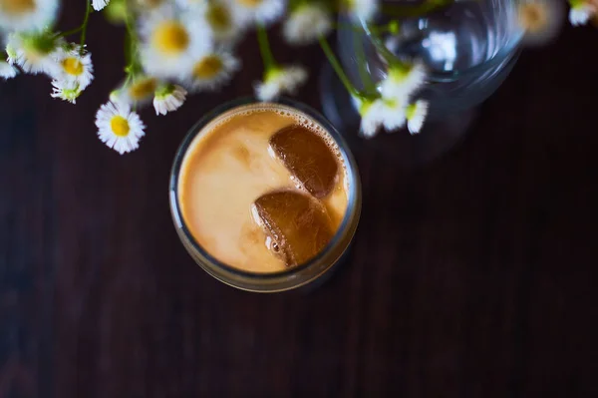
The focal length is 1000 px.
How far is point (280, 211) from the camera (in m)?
0.398
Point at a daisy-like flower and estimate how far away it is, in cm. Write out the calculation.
Location: (172, 42)
Endpoints: (154, 75), (189, 12)
Span in pixels = √((189 − 154)² + (75 − 12)²) = 72 px
True span ≈ 2.3 cm
Depth = focal length × true span ÷ span in pixels = 1000 × 2.3 ÷ 72 = 31.9 cm
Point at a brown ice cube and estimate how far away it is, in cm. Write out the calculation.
Location: (294, 224)
Endpoints: (265, 195), (319, 251)
Span in pixels = √((319 − 265)² + (251 − 195)²) = 78 px
True span ≈ 3.1 cm
Depth = focal length × true span ÷ span in pixels = 1000 × 3.1 ÷ 78 = 39.7 cm
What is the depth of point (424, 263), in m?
0.459
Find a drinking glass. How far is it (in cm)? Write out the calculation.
Location: (291, 272)
Endpoints: (195, 125), (323, 274)
Span in pixels = √((323 − 195)² + (274 − 125)²) = 196 px
True span ≈ 7.5 cm
Depth = focal length × true span ÷ span in pixels = 1000 × 7.5 ÷ 196 = 38.3 cm
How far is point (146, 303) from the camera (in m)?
0.457
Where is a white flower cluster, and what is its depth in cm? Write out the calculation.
Location: (396, 102)
Endpoints: (367, 137), (424, 67)
Span in pixels = √((424 − 367)² + (137 − 67)²) = 90 px
True span ≈ 3.1 cm
Depth = focal length × true span ÷ span in pixels = 1000 × 3.1 ÷ 90 = 34.4 cm
